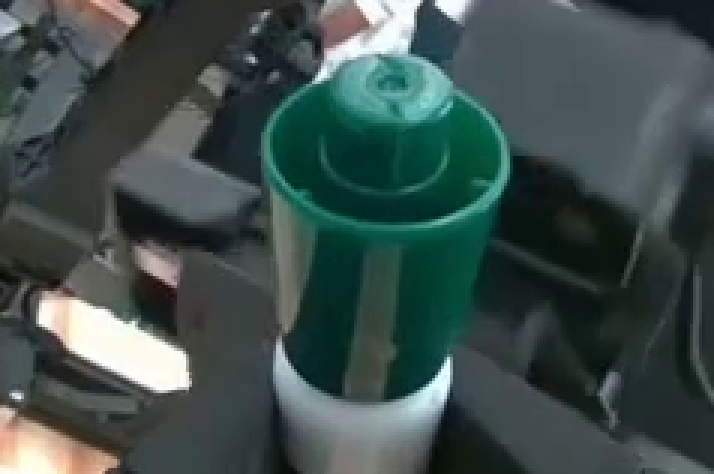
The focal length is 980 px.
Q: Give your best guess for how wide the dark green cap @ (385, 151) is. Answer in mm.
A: roughly 17mm
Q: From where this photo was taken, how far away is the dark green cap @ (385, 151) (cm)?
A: roughly 7.2cm
